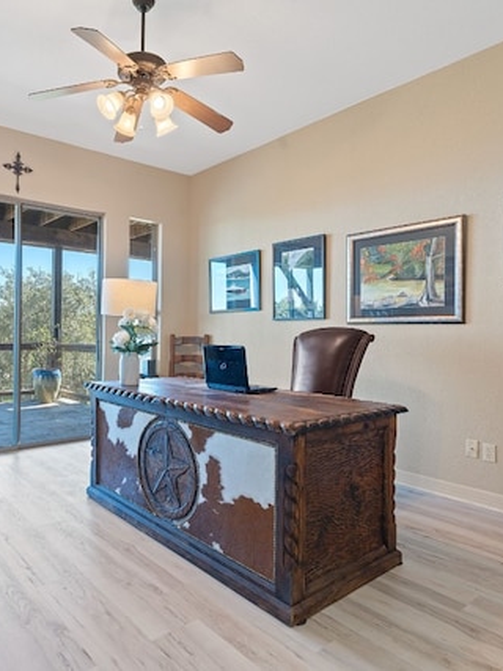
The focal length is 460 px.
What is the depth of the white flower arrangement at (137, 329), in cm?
288.3
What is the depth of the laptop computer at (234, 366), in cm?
253.9
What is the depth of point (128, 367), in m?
2.896
